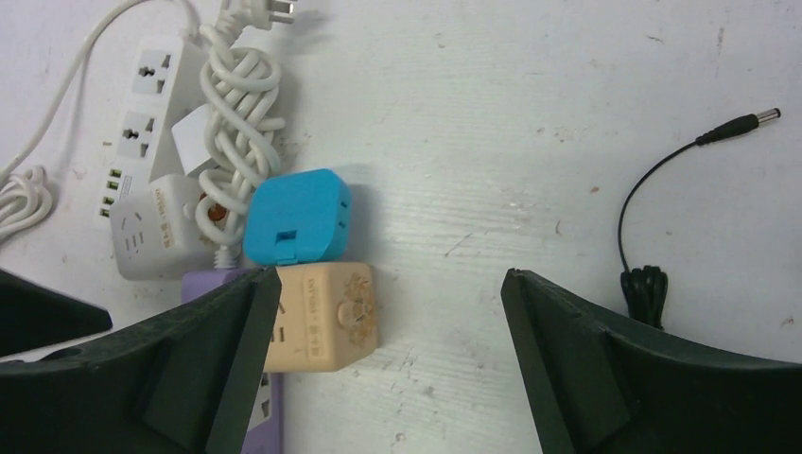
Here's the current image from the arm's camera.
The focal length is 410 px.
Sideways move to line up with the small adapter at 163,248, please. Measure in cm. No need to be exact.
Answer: 14 centimeters left
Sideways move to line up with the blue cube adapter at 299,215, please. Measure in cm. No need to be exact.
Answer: 6 centimeters left
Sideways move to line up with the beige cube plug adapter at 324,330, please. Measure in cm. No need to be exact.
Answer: 3 centimeters left
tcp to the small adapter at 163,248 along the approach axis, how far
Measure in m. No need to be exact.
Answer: 0.07 meters
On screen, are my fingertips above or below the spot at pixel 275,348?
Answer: above
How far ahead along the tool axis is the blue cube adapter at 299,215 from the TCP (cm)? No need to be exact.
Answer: 8 centimeters
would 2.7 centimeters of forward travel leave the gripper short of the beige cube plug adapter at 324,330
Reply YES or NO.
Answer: NO
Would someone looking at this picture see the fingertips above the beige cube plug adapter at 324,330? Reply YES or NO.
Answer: YES
